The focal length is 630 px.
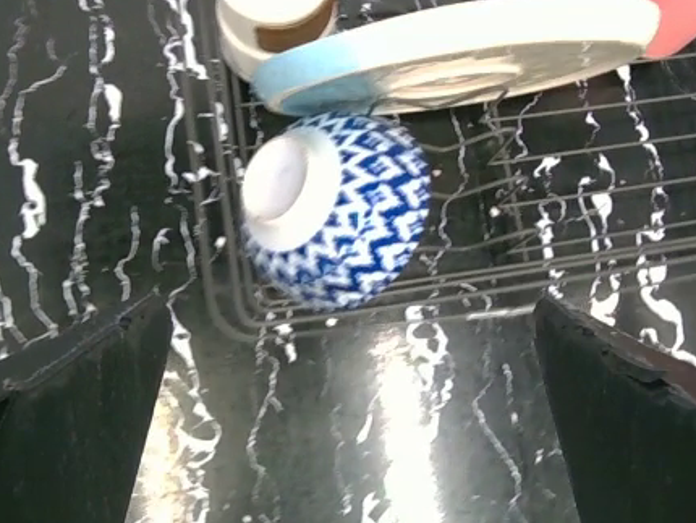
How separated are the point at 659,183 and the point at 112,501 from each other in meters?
0.435

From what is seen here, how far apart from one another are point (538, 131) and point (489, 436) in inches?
8.45

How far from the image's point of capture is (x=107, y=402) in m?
0.114

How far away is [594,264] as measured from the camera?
44.0 centimetres

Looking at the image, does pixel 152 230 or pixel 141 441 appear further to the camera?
pixel 152 230

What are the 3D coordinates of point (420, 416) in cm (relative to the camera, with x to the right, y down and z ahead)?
(4.7, 10.1, 41.8)

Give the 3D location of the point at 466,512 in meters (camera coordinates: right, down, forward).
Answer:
(0.077, 0.162, 0.413)

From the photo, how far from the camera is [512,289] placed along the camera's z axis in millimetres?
429

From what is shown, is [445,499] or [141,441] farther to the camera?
[445,499]

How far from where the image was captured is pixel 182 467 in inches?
15.85

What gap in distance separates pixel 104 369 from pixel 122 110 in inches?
13.90

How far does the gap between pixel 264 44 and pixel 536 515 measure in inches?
13.47

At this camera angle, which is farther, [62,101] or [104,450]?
[62,101]

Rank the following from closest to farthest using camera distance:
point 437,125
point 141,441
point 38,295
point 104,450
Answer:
point 104,450
point 141,441
point 38,295
point 437,125

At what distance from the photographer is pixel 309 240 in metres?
0.315

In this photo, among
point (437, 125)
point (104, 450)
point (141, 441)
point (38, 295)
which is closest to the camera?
point (104, 450)

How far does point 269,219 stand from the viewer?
319 millimetres

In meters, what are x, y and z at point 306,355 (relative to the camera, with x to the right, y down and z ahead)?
(-0.027, 0.061, 0.416)

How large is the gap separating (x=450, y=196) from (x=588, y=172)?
104 mm

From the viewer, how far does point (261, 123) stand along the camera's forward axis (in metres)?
0.432

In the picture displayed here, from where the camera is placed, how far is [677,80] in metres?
0.461

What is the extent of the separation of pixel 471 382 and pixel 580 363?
0.310 metres

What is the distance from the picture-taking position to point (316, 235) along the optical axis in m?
0.313
